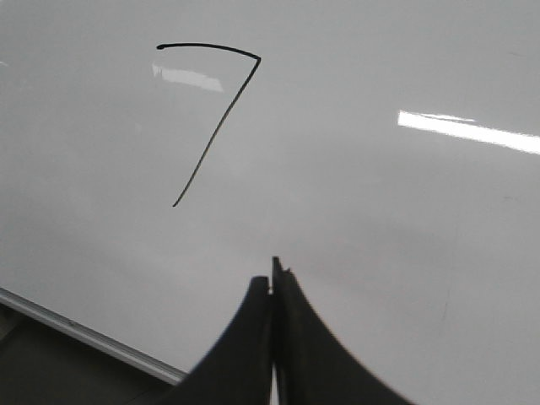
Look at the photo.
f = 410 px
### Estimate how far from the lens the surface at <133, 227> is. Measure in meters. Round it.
0.43

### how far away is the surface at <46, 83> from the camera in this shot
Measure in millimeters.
461

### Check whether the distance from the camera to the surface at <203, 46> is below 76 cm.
yes

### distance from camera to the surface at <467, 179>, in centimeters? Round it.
31

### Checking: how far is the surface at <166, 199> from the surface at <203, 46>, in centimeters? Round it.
15

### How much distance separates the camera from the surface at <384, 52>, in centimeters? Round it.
33

